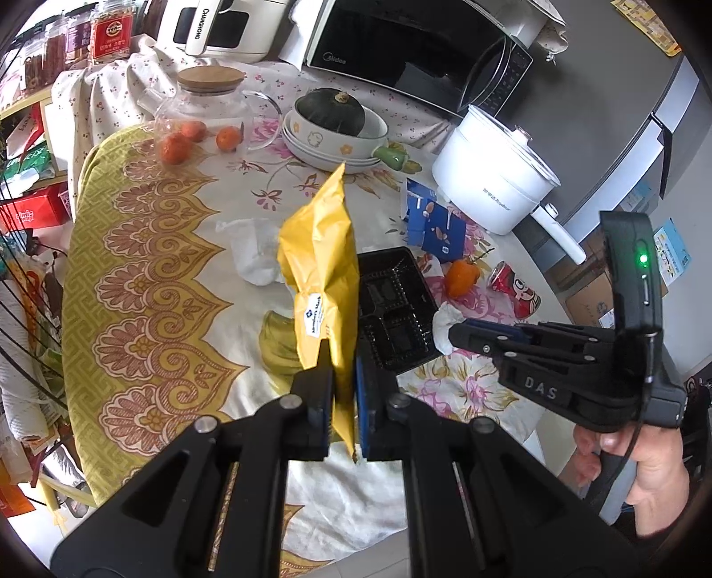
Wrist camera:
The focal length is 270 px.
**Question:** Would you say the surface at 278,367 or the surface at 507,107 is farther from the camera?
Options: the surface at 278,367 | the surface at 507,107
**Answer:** the surface at 507,107

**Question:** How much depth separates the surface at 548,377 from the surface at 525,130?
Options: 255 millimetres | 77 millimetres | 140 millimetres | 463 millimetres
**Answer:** 463 millimetres

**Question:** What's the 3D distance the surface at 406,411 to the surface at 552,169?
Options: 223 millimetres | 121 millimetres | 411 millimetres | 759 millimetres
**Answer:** 759 millimetres

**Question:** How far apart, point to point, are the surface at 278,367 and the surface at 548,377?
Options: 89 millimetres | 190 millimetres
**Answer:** 190 millimetres

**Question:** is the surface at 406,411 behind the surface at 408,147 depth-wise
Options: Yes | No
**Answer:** No

